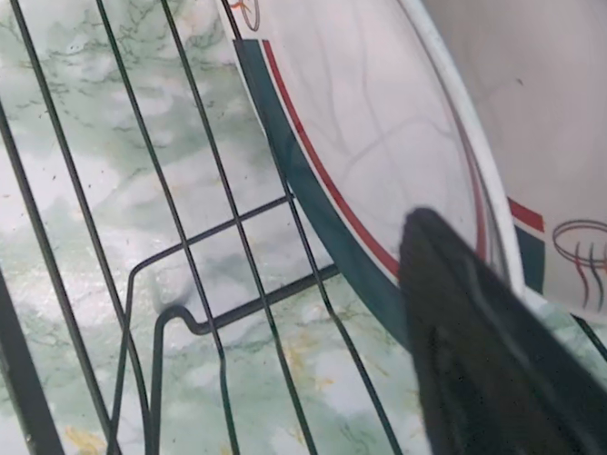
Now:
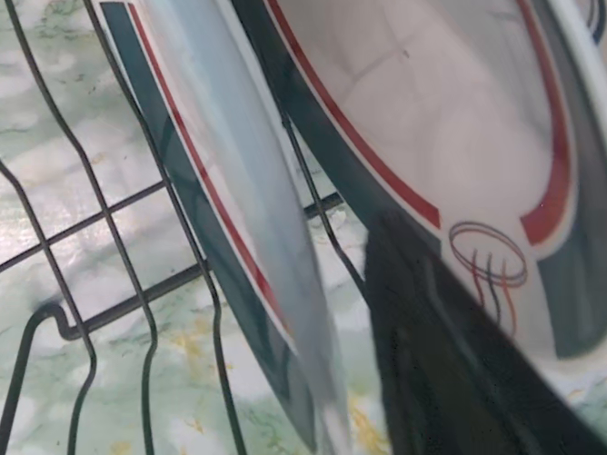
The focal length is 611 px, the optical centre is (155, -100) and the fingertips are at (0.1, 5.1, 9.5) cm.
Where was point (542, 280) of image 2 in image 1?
out of view
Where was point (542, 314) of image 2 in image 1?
out of view
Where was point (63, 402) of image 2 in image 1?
[182, 401]
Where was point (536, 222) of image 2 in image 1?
out of view
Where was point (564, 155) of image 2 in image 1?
out of view
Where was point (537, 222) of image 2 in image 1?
out of view
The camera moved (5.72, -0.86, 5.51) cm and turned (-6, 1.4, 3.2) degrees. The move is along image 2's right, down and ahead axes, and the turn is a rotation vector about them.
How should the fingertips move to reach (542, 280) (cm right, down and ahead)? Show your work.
Same point in image 1: out of view, so can't triangulate
Estimated depth ≈ 13.2 cm
Right of the camera ≈ 8.3 cm
Down from the camera ≈ 7.7 cm
From the fingertips = (right, down, depth) - fingertips = (8.3, 7.7, 13.2) - (0.1, 5.1, 9.5) = (8.2, 2.6, 3.7) cm
Would the fingertips close on that exact spot? no
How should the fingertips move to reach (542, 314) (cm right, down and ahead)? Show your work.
Same point in image 1: out of view, so can't triangulate
Estimated depth ≈ 13.2 cm
Right of the camera ≈ 8.3 cm
Down from the camera ≈ 8.4 cm
From the fingertips = (right, down, depth) - fingertips = (8.3, 8.4, 13.2) - (0.1, 5.1, 9.5) = (8.2, 3.3, 3.7) cm
Would the fingertips close on that exact spot? no
